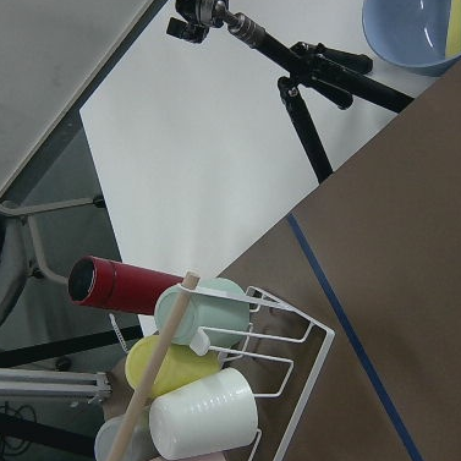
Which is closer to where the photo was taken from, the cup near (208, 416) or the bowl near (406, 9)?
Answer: the cup
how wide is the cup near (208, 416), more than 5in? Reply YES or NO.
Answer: NO
